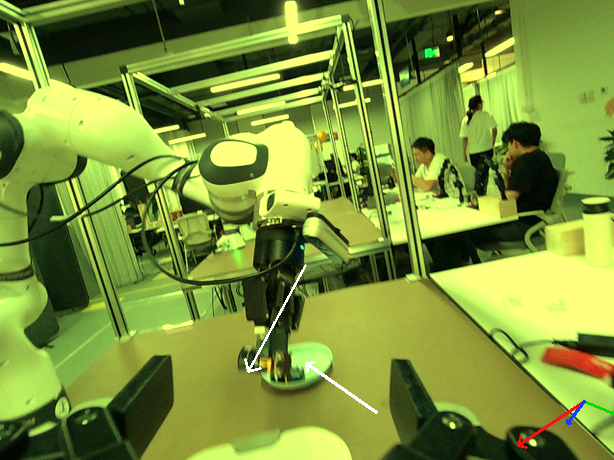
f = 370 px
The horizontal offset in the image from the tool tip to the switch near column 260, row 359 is 5.8 centimetres to the left.
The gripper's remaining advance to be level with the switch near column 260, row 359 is 36.7 centimetres.
